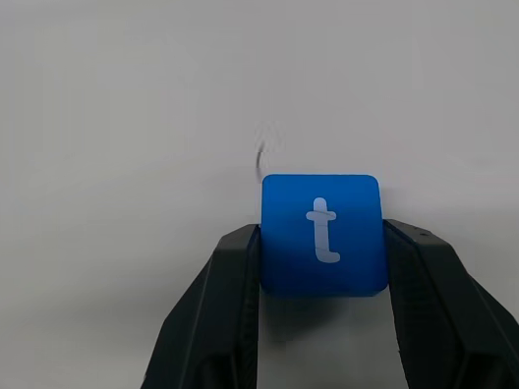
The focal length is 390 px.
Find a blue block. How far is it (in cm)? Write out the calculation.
Pixel: (321, 236)
Opposite edges: (260, 235), (382, 235)
Size in the image = 382 - 260 = 122 px
Actual size ≈ 3.0 cm
Depth = focal length · actual size / size in the image = 390 · 3.0 / 122 = 9.6 cm
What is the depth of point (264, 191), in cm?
9.8
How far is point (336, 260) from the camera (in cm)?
9.3
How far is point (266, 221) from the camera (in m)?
0.095
